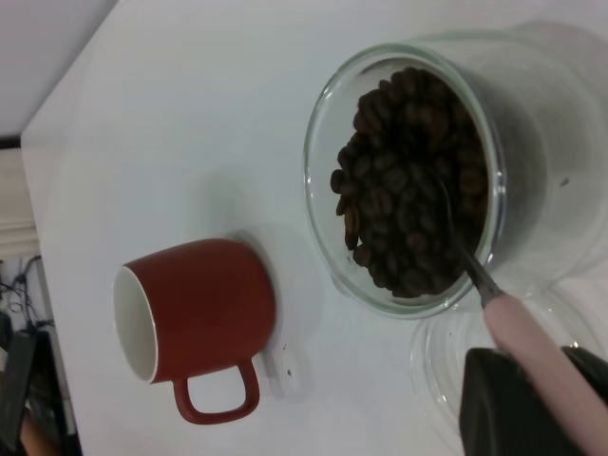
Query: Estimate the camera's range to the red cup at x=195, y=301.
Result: 35.8 centimetres
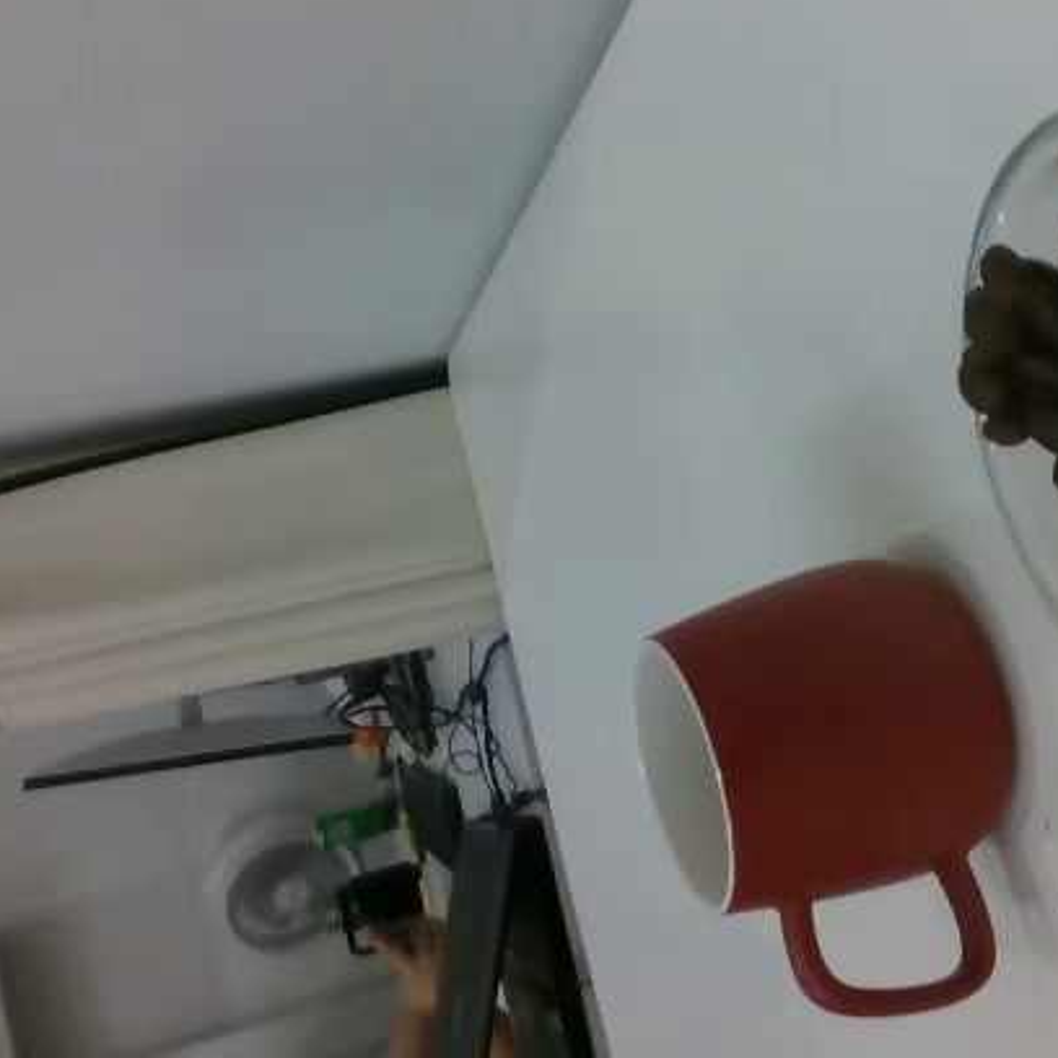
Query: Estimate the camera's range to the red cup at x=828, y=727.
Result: 40.8 centimetres
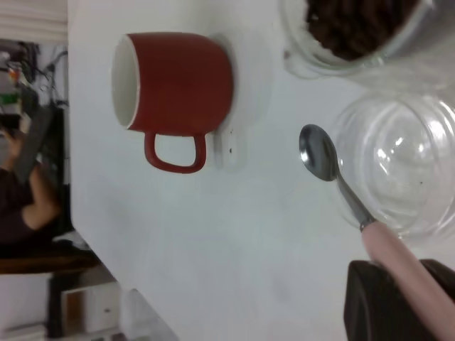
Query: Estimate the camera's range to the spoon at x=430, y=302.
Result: 11.2 centimetres
